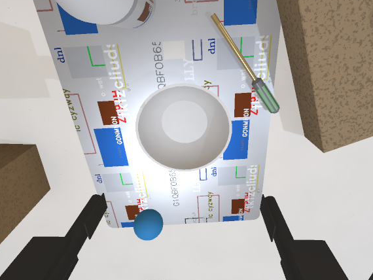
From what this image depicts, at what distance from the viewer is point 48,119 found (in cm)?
26.2

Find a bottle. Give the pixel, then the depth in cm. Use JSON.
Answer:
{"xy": [103, 0], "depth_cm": 11.1}

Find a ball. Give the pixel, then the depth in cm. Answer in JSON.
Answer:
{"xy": [148, 224], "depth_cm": 29.0}

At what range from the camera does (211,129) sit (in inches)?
10.05

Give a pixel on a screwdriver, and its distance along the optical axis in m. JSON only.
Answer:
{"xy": [256, 82], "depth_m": 0.225}

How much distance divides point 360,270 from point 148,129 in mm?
489

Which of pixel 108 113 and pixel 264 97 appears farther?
pixel 108 113

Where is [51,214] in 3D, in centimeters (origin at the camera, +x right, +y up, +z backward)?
(-20.7, -11.6, -33.3)

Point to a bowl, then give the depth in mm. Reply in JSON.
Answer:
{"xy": [183, 127], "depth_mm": 259}

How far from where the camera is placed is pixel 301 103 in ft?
0.76

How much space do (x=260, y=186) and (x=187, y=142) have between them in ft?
0.43

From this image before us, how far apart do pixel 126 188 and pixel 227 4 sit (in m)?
0.26

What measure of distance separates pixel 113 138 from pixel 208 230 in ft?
0.70

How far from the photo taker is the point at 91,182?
0.30 meters

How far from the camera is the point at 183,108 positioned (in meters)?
0.25

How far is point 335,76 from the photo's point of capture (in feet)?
0.62

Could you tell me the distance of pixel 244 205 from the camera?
0.32 meters

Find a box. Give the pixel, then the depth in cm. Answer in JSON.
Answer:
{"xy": [343, 57], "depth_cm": 18.1}

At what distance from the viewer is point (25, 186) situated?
263 mm

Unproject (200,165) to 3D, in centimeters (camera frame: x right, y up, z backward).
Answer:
(1.8, -3.1, -25.3)

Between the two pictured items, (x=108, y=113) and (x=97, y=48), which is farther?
(x=108, y=113)
